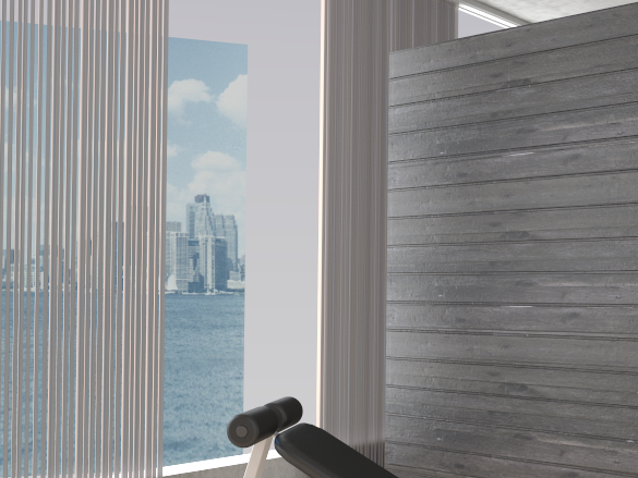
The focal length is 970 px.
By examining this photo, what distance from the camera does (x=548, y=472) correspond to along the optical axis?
3.73 meters

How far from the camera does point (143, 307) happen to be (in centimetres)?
397

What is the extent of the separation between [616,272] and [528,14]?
9.07 ft

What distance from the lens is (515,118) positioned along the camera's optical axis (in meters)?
3.94

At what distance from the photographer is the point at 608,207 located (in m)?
3.62

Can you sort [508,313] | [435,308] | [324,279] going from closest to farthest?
[508,313] → [435,308] → [324,279]

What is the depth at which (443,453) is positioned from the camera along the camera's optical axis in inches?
161

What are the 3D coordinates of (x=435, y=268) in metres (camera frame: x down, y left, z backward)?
(0.13, -0.51, -4.17)

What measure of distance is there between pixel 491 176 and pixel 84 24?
1.72 m

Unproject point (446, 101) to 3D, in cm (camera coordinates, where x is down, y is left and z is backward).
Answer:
(-59, -55, -418)

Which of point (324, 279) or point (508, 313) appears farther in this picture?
point (324, 279)

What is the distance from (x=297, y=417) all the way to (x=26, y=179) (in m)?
31.0

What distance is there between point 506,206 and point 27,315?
6.26 ft

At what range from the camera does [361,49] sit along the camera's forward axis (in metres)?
4.98

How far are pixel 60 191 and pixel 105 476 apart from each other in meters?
1.12

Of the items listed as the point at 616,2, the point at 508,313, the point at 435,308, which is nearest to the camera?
the point at 508,313

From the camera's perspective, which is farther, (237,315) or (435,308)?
(237,315)

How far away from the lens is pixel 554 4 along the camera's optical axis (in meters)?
5.69

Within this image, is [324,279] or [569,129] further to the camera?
[324,279]

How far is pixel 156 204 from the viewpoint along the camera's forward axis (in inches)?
160

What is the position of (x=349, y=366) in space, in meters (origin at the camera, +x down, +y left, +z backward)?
(0.65, -0.16, -4.86)

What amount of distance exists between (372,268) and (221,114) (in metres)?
29.5

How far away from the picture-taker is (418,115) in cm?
428
